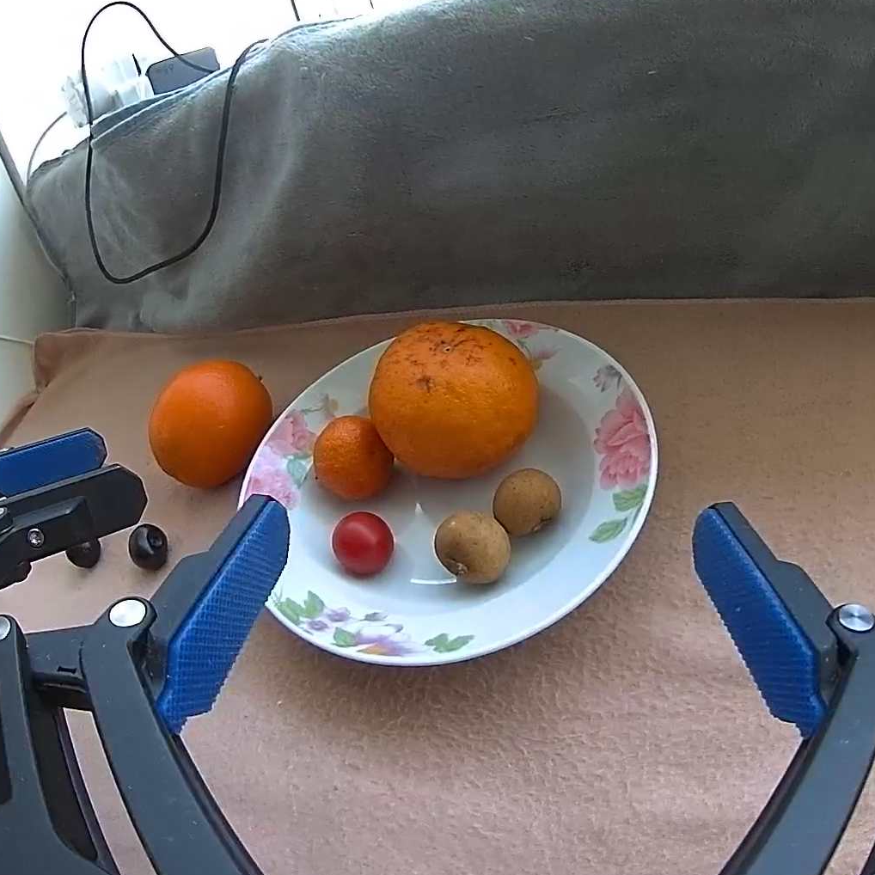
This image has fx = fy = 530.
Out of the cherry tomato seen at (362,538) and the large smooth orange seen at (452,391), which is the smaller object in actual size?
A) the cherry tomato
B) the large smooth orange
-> A)
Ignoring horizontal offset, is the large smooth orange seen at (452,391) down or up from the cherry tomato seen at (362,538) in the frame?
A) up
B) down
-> A)
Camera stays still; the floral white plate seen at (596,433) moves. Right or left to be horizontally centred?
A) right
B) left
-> B)
